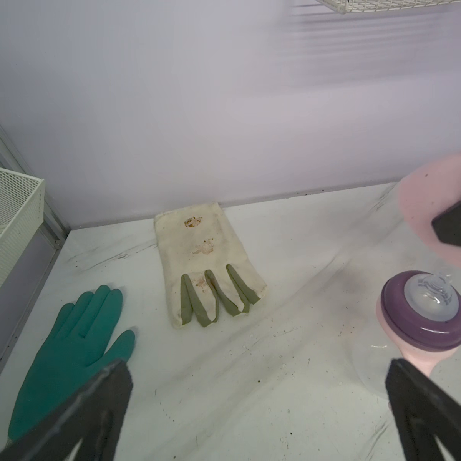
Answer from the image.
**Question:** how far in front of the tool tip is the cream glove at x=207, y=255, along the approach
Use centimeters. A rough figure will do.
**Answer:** About 31 cm

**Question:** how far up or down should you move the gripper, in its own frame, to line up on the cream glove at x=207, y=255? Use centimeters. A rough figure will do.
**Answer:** 15 cm down

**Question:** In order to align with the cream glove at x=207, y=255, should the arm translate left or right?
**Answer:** Left

